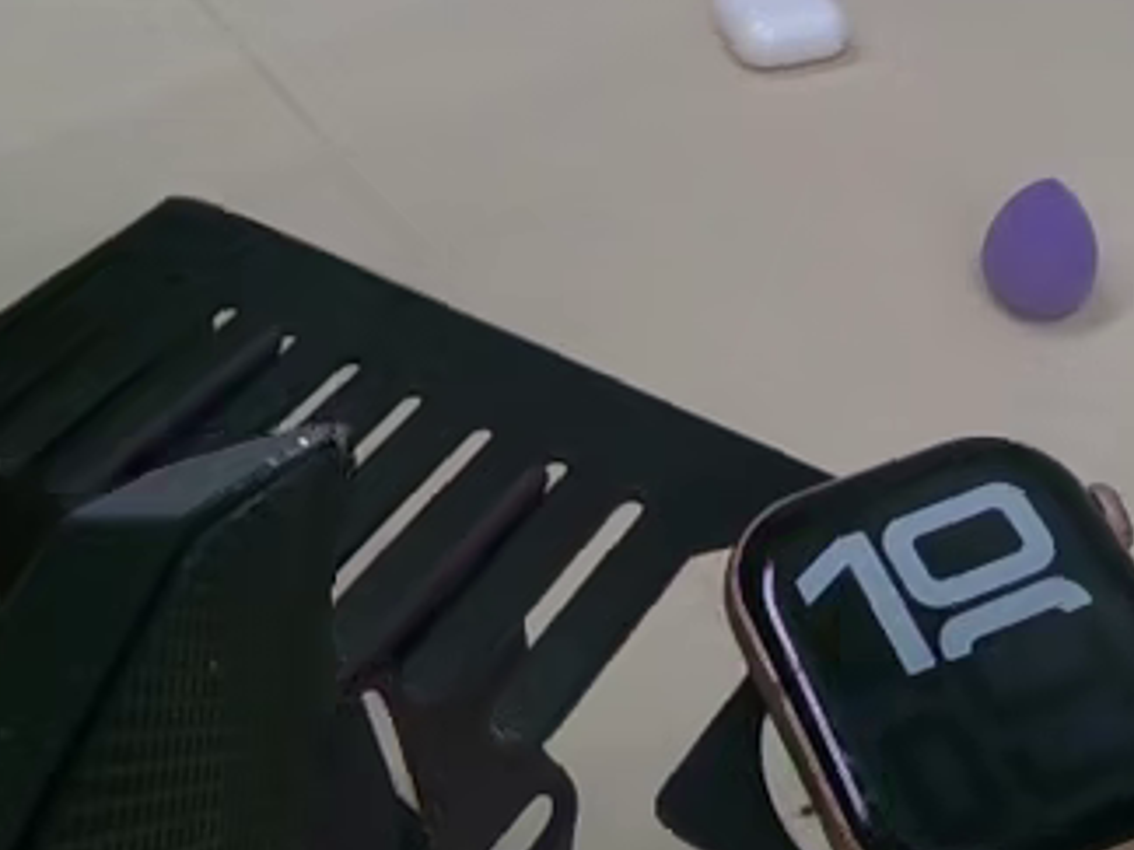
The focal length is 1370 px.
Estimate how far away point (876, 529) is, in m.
0.12
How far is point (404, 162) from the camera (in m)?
0.49
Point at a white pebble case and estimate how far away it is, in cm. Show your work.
Pixel: (778, 19)
Edge pixels: (715, 17), (845, 17)
Size in pixels = 845 - 715 = 130 px
Actual size ≈ 5.2 cm
Distance from the camera = focal length · actual size / size in pixels = 1370 · 5.2 / 130 = 54.8 cm
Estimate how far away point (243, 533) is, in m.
0.08
